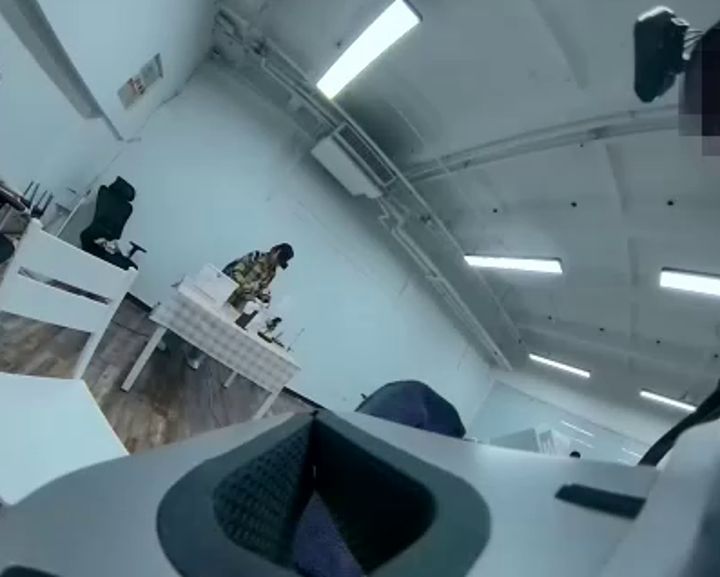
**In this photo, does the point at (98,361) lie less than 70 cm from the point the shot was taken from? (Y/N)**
N

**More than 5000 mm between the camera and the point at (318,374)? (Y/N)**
N

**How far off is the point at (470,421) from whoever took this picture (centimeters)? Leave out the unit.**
631.9

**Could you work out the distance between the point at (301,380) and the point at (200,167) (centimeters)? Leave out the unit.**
308.2

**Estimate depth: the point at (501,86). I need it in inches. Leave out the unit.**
72.4

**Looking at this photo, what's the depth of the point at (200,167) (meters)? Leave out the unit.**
2.631

